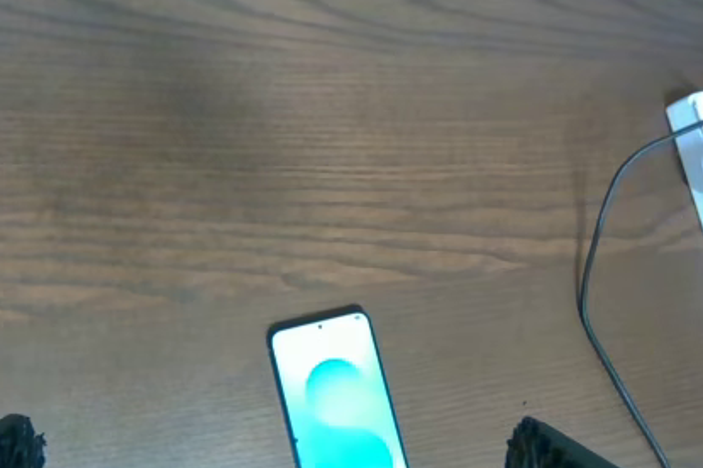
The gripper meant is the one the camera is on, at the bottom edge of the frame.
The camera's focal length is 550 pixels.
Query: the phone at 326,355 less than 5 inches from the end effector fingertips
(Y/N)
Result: N
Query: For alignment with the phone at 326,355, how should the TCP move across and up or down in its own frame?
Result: 1.3 inches right, 6.2 inches down
